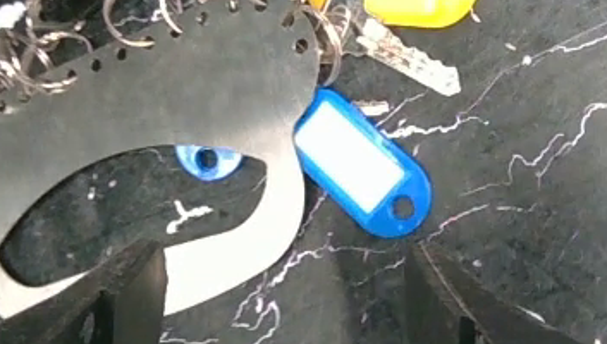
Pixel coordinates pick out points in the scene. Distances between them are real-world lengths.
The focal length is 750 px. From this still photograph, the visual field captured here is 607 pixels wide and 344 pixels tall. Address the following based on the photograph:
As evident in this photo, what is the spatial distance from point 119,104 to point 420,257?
0.448 feet

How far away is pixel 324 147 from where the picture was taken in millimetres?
201

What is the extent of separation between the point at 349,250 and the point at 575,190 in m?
0.060

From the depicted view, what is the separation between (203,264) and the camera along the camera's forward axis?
0.715 feet

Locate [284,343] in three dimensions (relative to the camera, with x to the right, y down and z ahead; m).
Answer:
(-0.005, 0.047, 0.208)

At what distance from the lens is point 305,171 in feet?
0.682

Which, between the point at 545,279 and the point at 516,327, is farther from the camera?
the point at 545,279

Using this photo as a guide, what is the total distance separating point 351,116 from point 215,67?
4.8cm

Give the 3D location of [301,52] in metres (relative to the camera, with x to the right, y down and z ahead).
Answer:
(0.000, -0.034, 0.213)

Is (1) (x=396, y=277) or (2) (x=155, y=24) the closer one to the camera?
(1) (x=396, y=277)

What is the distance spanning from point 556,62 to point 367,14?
0.052 m

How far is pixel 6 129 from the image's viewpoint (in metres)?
0.255

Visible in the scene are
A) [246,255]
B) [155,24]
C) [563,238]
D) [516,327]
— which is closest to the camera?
[516,327]

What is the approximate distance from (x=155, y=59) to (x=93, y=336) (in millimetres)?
142

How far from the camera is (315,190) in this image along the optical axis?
0.208m

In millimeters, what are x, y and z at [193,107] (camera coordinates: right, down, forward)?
(-33, -19, 225)

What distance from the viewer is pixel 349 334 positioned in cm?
20.0

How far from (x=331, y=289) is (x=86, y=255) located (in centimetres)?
8.3

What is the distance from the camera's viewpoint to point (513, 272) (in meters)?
0.185

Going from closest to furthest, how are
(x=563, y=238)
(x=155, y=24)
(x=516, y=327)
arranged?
(x=516, y=327), (x=563, y=238), (x=155, y=24)

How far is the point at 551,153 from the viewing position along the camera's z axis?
0.601 ft

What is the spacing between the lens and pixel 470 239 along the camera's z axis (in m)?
0.189

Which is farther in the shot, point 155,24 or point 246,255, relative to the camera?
point 155,24
